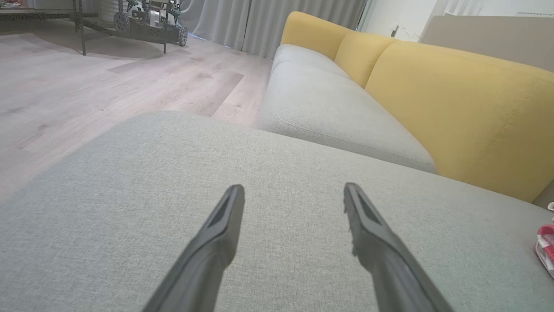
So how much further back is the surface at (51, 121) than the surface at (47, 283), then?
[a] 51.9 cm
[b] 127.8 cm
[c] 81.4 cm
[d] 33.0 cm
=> c
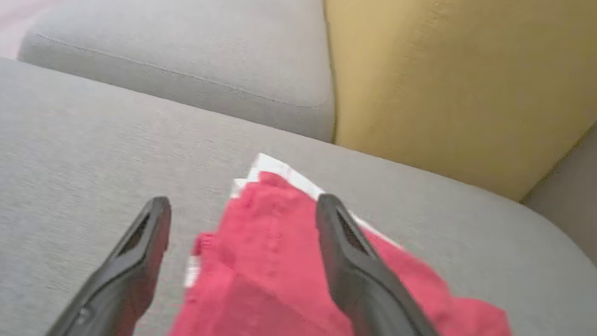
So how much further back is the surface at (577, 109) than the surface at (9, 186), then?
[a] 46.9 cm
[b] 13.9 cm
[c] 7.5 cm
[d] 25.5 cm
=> d
